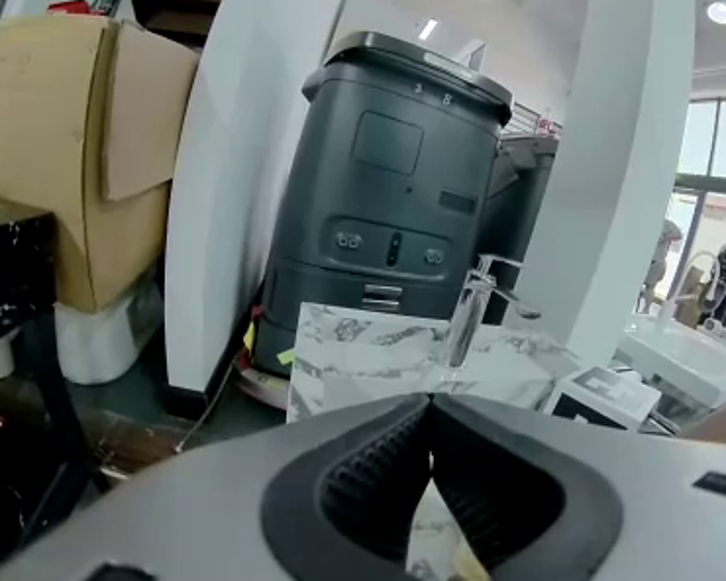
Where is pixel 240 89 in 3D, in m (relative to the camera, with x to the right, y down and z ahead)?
(-0.267, -0.394, 0.520)

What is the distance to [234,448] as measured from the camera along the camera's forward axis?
0.253ft

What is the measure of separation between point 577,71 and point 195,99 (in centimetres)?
92.1

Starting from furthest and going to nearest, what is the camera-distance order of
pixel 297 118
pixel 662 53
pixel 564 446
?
1. pixel 297 118
2. pixel 662 53
3. pixel 564 446

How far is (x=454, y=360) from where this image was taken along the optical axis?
0.413m

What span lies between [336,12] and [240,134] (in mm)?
1310

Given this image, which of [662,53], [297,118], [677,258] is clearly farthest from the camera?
[677,258]

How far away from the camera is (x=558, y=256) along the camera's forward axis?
59.7 centimetres

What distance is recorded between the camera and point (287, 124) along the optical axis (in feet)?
3.518

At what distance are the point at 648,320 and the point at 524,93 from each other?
4848 millimetres

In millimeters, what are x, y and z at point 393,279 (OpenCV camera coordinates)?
(77, -27, 765)

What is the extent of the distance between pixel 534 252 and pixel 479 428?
2.428 ft

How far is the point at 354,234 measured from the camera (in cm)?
70.9

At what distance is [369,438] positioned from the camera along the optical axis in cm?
8.2

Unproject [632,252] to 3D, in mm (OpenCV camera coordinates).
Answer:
(585, -68, 480)

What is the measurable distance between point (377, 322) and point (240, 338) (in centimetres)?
73.1

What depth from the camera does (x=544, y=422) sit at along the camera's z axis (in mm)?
75

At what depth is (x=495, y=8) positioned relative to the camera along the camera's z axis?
123.47 inches

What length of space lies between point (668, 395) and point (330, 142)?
1045 millimetres

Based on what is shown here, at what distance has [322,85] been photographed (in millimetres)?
630

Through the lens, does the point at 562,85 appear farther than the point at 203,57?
Yes

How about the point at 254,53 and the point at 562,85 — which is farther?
the point at 562,85

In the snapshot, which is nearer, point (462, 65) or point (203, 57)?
point (203, 57)
